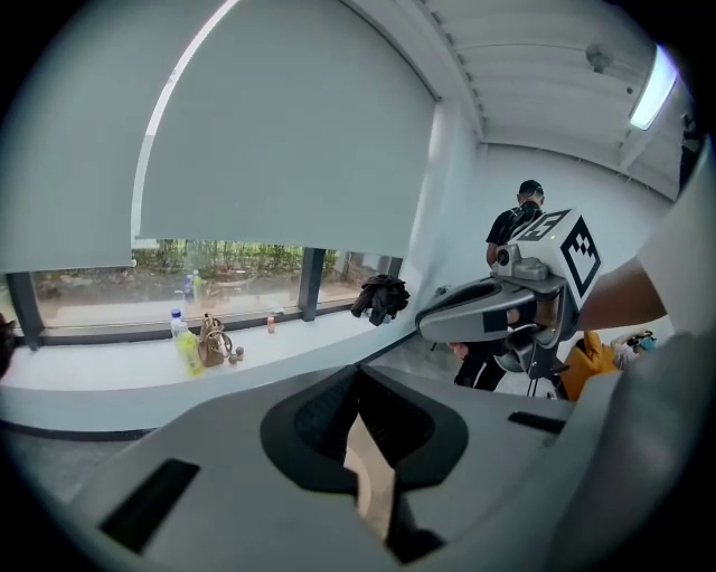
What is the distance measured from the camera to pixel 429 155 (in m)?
1.436

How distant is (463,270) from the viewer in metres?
2.334

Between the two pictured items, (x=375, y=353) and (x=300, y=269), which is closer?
(x=300, y=269)

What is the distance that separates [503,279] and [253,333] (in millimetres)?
1120

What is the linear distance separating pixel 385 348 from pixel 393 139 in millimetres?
1873

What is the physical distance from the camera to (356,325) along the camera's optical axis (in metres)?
1.307

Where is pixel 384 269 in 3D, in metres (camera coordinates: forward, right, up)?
(1.856, 0.279, 0.163)

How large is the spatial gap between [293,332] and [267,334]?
16.1 centimetres

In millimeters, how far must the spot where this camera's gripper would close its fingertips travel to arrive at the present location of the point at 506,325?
114

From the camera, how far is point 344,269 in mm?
1454

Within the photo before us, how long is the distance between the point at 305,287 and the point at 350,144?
0.974 metres

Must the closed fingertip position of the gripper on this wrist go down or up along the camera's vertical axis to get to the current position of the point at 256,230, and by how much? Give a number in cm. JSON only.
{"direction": "up", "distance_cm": 31.1}

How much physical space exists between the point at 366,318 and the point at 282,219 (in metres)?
1.029

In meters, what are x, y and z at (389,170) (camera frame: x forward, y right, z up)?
(1.160, 0.239, 0.892)

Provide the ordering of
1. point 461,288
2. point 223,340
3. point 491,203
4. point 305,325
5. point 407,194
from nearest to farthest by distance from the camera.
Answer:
point 461,288, point 223,340, point 305,325, point 407,194, point 491,203

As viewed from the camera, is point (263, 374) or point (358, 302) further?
point (358, 302)

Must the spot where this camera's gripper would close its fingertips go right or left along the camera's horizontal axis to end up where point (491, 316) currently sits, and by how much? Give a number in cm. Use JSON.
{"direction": "right", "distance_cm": 10.0}

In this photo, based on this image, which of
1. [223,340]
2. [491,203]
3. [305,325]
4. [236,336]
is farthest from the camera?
[491,203]

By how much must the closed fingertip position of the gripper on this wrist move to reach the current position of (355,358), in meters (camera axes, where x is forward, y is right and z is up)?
(1.180, -0.039, -0.540)

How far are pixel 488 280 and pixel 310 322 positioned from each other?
1.164 m

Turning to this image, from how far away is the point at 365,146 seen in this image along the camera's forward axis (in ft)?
3.087

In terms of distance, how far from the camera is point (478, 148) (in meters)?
1.841

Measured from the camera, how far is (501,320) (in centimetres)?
11.2

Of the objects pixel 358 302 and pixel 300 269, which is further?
pixel 358 302

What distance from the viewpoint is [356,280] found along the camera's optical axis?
1.613 meters

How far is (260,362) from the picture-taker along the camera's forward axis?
71.1 centimetres

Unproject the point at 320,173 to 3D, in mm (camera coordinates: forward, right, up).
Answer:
(829, -214, 617)
